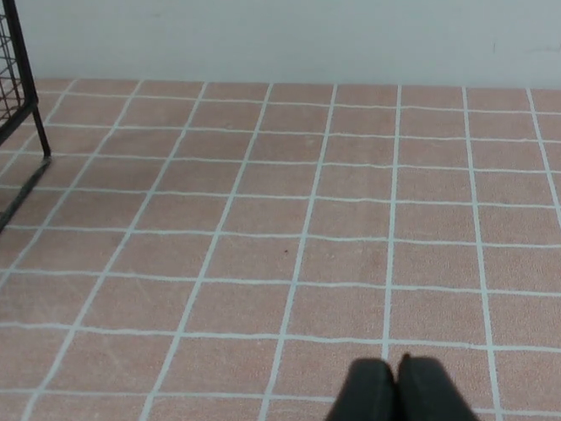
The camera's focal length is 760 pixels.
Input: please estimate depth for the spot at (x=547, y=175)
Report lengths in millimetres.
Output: about 533 millimetres
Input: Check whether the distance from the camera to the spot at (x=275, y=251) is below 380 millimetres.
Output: no
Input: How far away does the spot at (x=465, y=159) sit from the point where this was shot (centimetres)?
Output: about 55.8 centimetres
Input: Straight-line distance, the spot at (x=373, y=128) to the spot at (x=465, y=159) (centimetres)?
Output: about 8.3 centimetres
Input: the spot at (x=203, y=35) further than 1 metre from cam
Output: no
